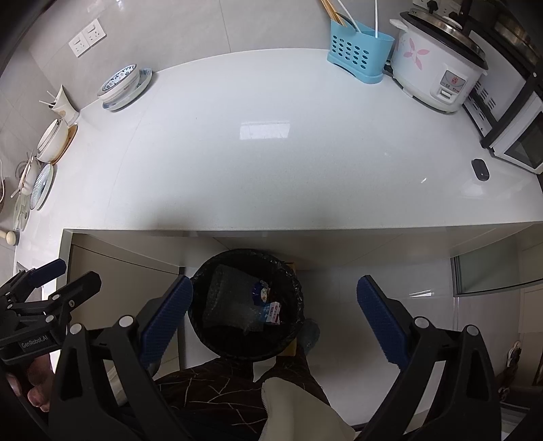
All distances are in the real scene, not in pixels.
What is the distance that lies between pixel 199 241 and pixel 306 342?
0.778 m

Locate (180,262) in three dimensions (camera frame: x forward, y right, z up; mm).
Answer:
(877, -440, -191)

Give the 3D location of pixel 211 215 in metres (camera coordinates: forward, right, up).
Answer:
(0.300, -0.097, 0.008)

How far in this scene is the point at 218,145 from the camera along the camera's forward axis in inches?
13.52

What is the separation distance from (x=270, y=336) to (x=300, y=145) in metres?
0.472

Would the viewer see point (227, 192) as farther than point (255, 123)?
No

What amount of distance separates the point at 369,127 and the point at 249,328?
61.4cm

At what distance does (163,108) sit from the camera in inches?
15.80

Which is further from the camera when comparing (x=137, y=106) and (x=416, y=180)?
(x=137, y=106)

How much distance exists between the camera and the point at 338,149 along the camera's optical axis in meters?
0.327

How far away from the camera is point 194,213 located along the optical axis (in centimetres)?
30.4

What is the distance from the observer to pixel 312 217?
0.954ft

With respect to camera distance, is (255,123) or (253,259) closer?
(255,123)

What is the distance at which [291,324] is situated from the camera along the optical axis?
448mm

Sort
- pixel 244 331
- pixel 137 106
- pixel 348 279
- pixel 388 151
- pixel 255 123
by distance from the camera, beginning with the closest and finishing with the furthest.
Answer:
pixel 388 151 → pixel 255 123 → pixel 137 106 → pixel 244 331 → pixel 348 279

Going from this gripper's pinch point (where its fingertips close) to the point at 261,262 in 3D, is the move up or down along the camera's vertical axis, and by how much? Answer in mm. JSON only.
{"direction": "down", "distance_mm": 66}

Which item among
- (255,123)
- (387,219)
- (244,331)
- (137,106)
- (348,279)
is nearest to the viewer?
(387,219)

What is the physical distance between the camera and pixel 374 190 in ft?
0.982

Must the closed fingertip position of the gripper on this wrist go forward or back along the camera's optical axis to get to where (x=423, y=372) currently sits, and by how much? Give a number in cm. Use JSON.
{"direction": "back", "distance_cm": 8.9}

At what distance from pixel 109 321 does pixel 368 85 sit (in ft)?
3.334

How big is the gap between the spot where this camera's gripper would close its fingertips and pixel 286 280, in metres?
0.378

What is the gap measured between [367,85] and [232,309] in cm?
69.0

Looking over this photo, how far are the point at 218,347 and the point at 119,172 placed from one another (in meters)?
0.459

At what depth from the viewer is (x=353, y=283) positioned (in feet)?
3.359

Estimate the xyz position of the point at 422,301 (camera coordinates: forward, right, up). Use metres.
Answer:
(0.963, 0.869, -0.483)

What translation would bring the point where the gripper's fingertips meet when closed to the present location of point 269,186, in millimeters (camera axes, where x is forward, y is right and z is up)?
(181, -11, 89)

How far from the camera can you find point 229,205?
30.4cm
